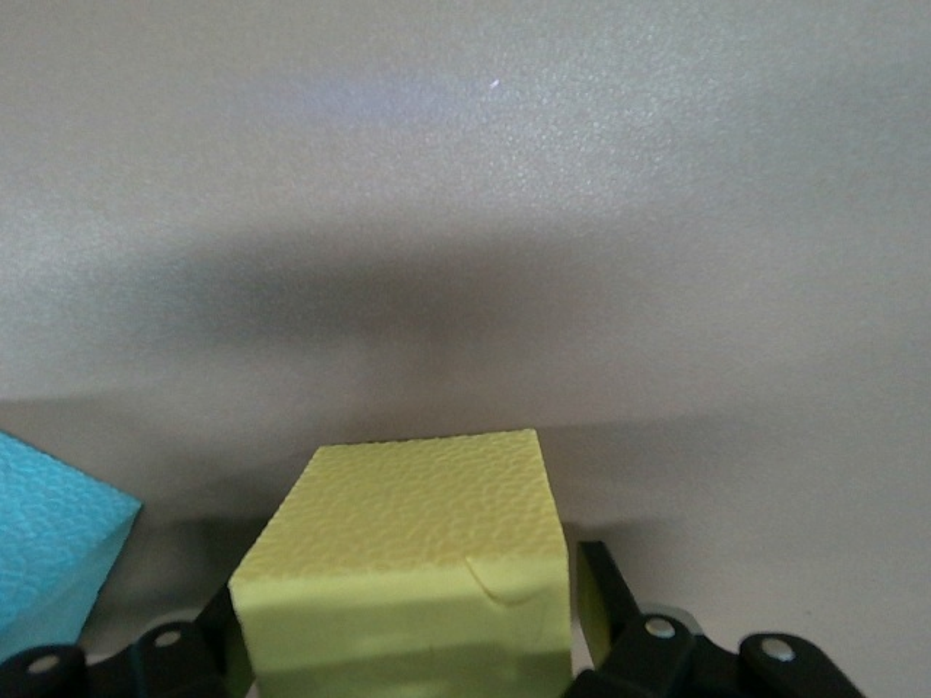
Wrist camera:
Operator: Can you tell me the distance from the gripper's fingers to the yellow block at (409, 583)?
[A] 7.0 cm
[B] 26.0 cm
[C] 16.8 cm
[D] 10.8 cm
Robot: A
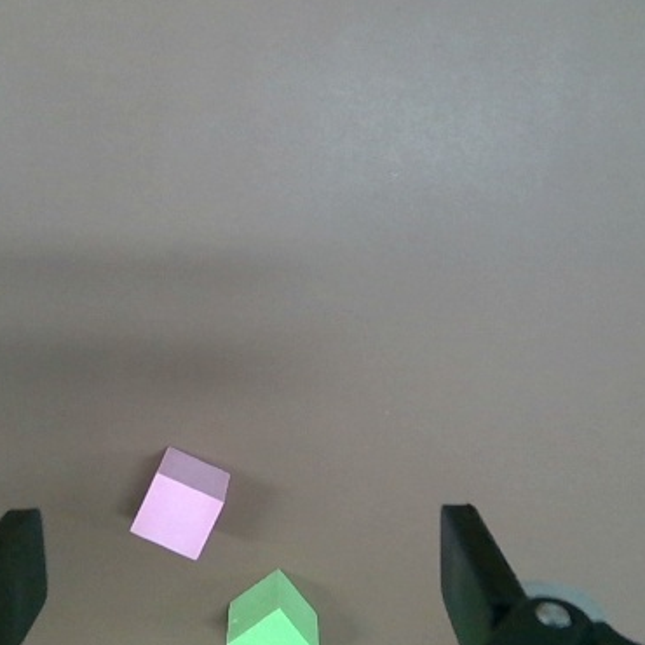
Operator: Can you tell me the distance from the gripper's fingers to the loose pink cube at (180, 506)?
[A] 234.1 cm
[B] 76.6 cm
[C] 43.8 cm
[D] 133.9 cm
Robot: C
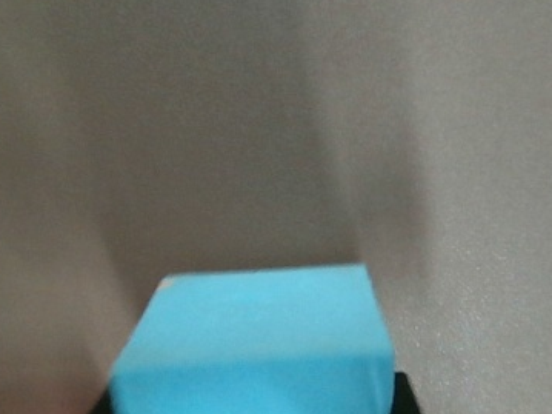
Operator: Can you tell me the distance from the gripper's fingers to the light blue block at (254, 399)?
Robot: 3.1 cm.
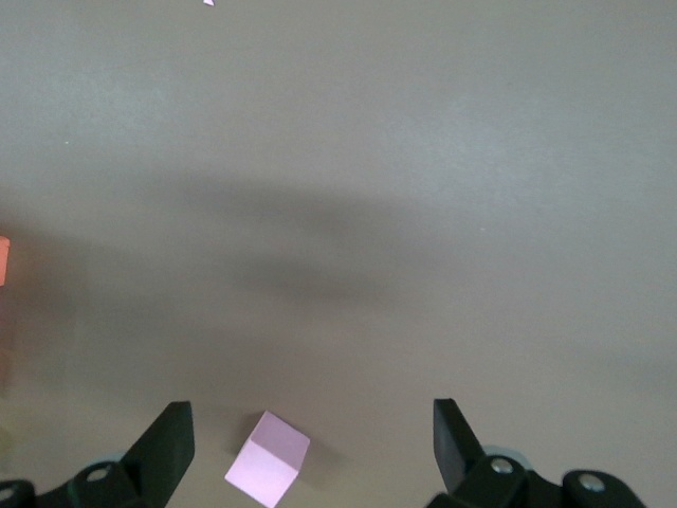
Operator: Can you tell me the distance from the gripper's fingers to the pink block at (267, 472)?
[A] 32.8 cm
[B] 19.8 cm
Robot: A
